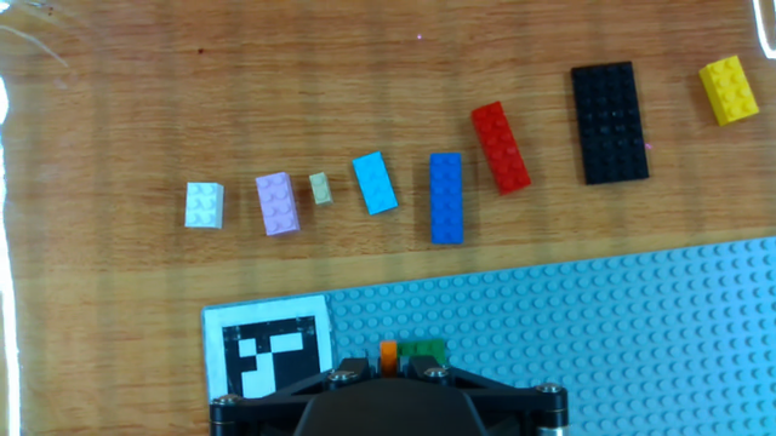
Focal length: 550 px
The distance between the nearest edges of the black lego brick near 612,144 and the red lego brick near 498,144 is 0.03 m.
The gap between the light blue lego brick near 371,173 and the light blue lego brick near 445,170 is 0.02 m.
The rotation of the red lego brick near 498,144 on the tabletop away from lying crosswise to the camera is 70 deg.
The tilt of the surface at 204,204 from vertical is 86 deg.
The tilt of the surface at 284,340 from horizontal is 0 deg.
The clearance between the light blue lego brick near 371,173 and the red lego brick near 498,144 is 0.05 m.
